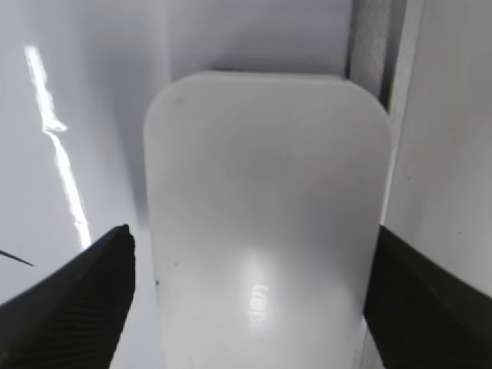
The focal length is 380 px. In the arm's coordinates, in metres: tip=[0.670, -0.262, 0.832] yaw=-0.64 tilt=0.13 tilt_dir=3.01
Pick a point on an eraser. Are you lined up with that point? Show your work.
Eraser: at (265, 208)
Going straight down, the gripper lands at: (244, 249)
Offset right in the picture ≈ 0.007 m
Offset up in the picture ≈ 0.024 m
Picture right, in the arm's axes = (cos(yaw), sin(yaw)) = (cos(-0.64), sin(-0.64)) = (0.802, -0.597)
Picture up, in the arm's axes = (-sin(yaw), cos(yaw)) = (0.597, 0.802)
Move = offset right × picture right + offset up × picture up = 0.007 × (0.802, -0.597) + 0.024 × (0.597, 0.802) = (0.020, 0.015) m
Goal = tip + move = (0.670, -0.262) + (0.020, 0.015) = (0.690, -0.247) m
Length of the move = √(0.020² + 0.015²) = 0.025 m
Lined up (within 0.02 m)? 0.025 ≥ 0.02, so no
